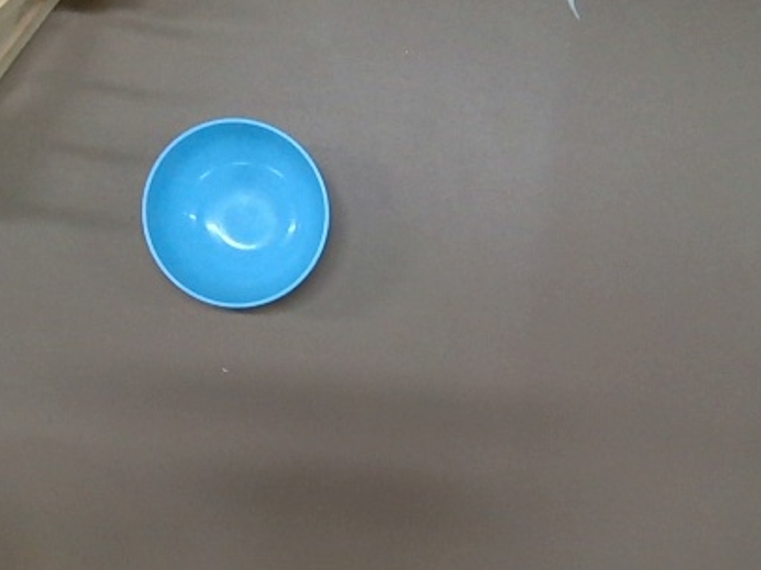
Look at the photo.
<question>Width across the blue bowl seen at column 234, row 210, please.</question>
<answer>0.134 metres</answer>
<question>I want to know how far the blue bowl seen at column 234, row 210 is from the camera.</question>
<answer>0.555 metres</answer>
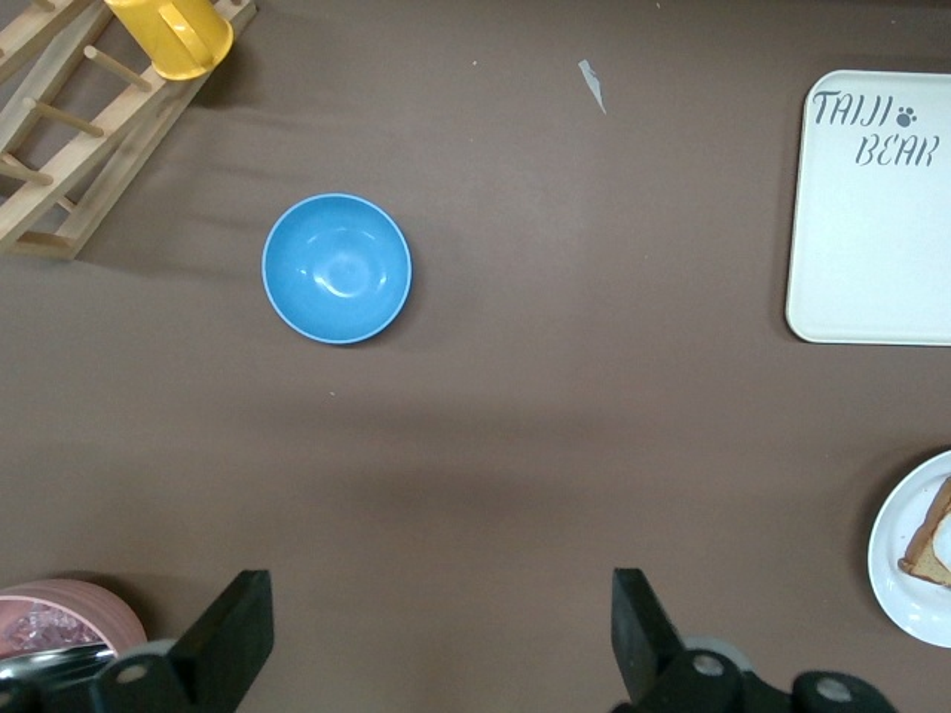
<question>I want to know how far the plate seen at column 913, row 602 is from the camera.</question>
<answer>0.610 metres</answer>
